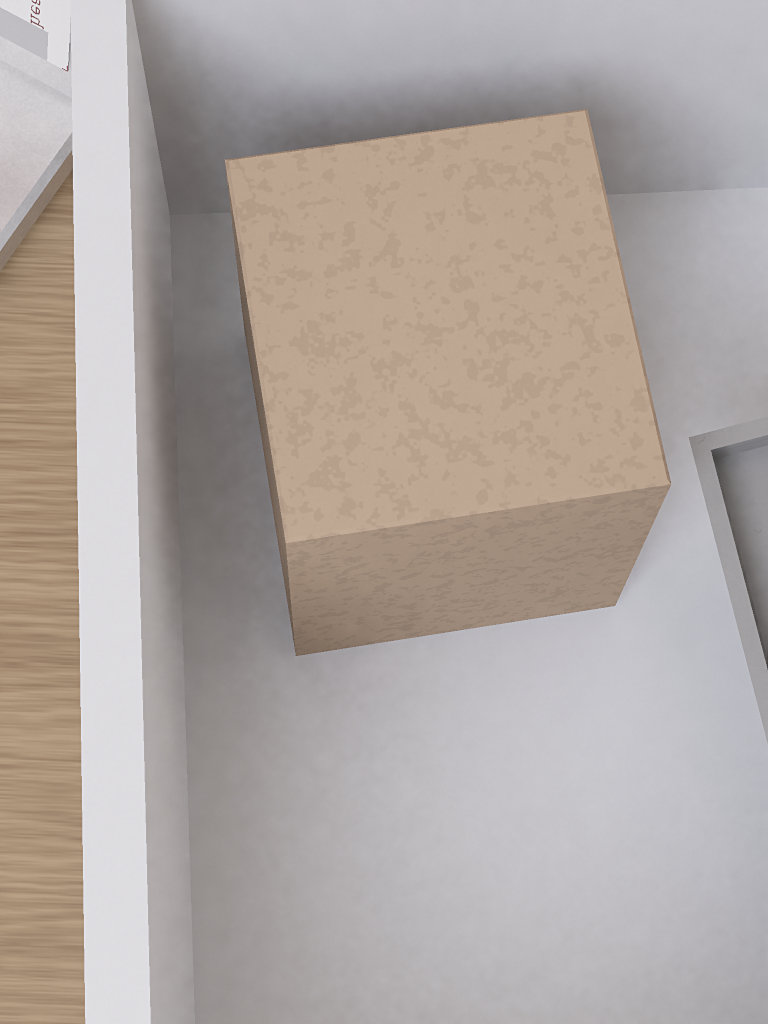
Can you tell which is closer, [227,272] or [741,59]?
[741,59]

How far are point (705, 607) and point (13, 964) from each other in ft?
0.62

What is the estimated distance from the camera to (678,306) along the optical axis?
0.53 metres

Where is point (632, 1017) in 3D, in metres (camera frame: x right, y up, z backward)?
(0.058, -0.118, -0.474)

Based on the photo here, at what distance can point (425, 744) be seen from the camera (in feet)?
1.62

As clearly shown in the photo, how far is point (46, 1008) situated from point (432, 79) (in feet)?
0.78

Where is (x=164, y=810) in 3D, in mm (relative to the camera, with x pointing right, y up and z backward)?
(-45, -61, -414)

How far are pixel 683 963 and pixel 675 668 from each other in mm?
71

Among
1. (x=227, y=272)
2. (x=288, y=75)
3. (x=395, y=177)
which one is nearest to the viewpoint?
(x=395, y=177)

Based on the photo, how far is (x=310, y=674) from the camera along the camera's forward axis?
499 millimetres

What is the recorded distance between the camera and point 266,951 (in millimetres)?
477

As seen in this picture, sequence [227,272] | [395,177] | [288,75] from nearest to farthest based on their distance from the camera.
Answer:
[395,177], [288,75], [227,272]

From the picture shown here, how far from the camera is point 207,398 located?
0.52m

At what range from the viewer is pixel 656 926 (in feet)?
1.58

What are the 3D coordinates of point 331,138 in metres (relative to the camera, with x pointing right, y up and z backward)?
(-0.013, 0.093, -0.504)

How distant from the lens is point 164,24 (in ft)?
1.48

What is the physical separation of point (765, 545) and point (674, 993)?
0.11 m

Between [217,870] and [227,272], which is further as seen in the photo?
[227,272]

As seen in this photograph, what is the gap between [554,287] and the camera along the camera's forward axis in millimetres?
431

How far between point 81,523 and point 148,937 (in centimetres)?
7.9

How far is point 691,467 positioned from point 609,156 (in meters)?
0.08

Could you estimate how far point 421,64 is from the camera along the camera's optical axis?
0.47 meters

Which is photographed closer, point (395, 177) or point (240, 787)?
point (395, 177)
